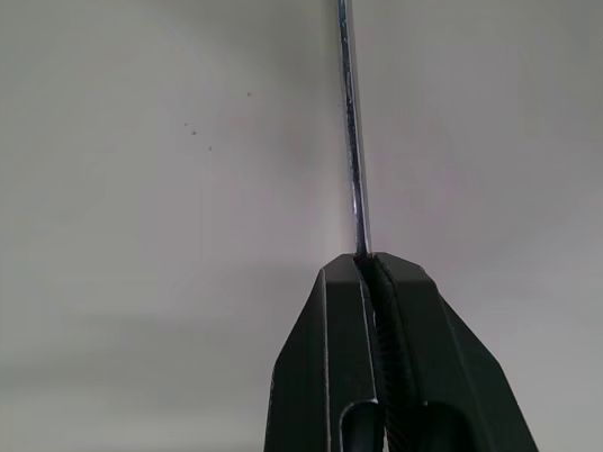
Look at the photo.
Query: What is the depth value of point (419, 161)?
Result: It's roughly 109 mm from the lens.
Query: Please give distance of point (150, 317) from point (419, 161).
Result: About 78 mm.
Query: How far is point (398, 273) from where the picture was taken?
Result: Looks like 79 mm.
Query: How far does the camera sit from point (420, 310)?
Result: 70 mm or so.
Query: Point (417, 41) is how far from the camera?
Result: That's 103 mm.
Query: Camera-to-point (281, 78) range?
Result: Roughly 101 mm from the viewpoint.
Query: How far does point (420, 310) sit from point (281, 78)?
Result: They're about 61 mm apart.
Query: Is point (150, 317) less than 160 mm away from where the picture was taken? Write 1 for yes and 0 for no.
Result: 1
